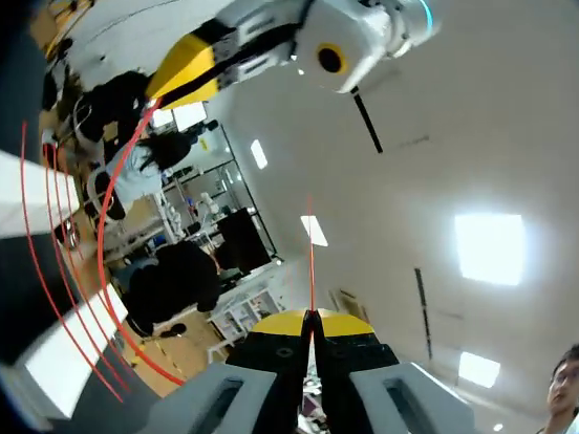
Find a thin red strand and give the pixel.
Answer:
[312, 282]

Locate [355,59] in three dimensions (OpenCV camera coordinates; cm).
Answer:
(4.4, -11.3, 12.4)

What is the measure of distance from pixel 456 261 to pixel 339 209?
5.607 feet

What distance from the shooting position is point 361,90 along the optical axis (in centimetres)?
166.7

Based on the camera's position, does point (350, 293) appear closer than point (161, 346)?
No

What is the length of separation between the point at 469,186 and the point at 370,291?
2.36 meters

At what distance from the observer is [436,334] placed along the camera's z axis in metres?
2.02

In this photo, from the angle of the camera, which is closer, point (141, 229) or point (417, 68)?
point (417, 68)

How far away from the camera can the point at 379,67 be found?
4.488ft

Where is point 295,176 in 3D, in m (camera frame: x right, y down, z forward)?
(0.092, -0.682, 3.701)

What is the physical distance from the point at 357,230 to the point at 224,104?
417.7 cm

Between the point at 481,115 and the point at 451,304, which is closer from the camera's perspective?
the point at 481,115

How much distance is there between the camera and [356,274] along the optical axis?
3291 mm

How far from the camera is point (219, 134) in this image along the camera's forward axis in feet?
19.18

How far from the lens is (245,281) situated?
4.91 metres

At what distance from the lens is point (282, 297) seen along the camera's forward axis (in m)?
4.80

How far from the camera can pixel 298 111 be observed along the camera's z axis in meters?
2.75

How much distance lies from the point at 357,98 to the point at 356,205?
4.210ft
